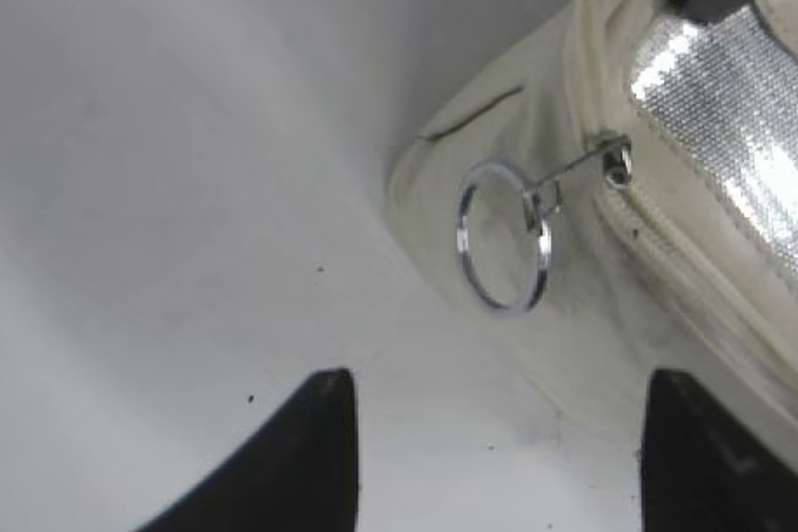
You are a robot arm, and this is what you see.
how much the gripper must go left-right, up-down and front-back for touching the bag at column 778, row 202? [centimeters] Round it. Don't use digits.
Six centimetres right, one centimetre up, six centimetres forward
